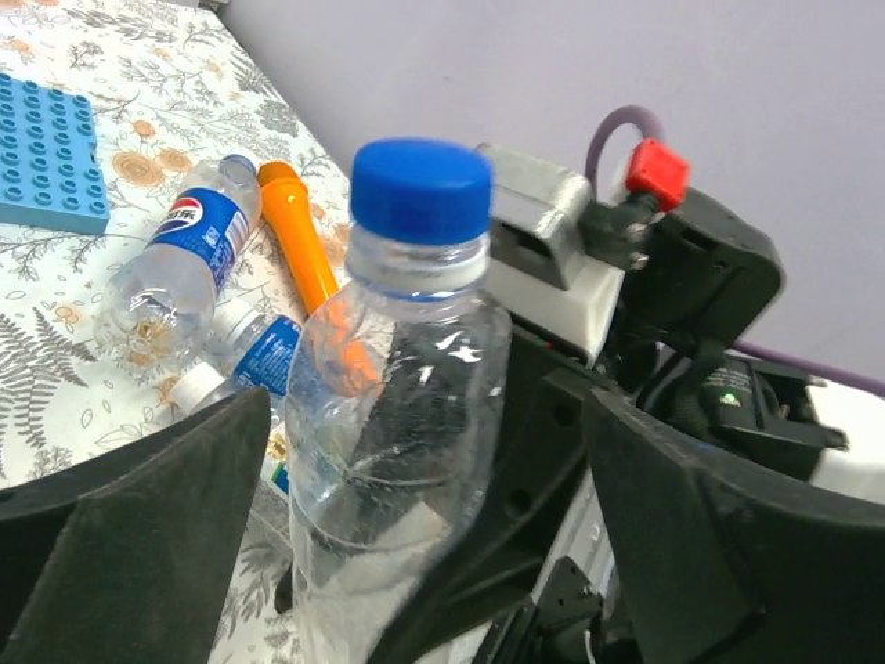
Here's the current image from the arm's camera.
Cropping slivers off the image's upper edge, which object is lost sooner, the white bottle cap at (201, 381) or the blue cap at (419, 192)? the blue cap
Were the white bottle cap at (201, 381) and the blue cap at (419, 192) swapped, would the camera then see the white bottle cap at (201, 381) to the right or left of the blue cap at (419, 192)? right
A curtain drawn across the picture starting from the left side would cover which first, the white bottle cap at (201, 381) or the blue cap at (419, 192)? the white bottle cap
